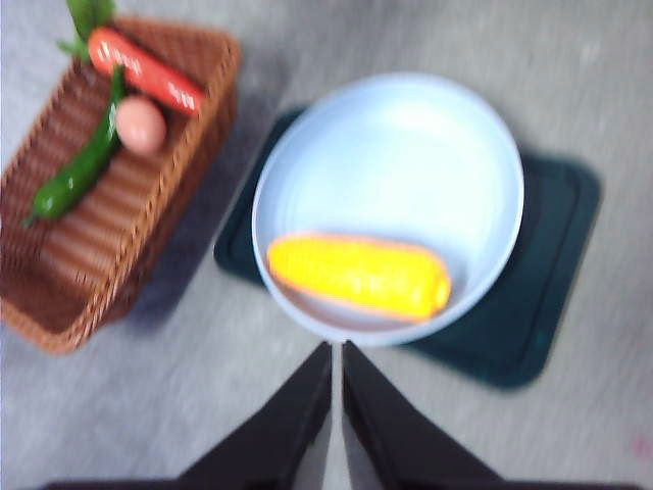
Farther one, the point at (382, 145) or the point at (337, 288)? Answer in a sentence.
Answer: Between the point at (337, 288) and the point at (382, 145), the one that lies farther from the camera is the point at (382, 145).
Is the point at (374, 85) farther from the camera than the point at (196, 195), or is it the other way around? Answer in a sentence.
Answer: Of the point at (374, 85) and the point at (196, 195), the one with the larger depth is the point at (196, 195).
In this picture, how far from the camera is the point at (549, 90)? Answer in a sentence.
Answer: The camera's distance to the point at (549, 90) comes out to 35.7cm.
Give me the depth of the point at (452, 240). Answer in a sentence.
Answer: The depth of the point at (452, 240) is 33.5cm.
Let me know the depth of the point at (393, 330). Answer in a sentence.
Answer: Along the camera's viewing axis, the point at (393, 330) is 30.7cm out.
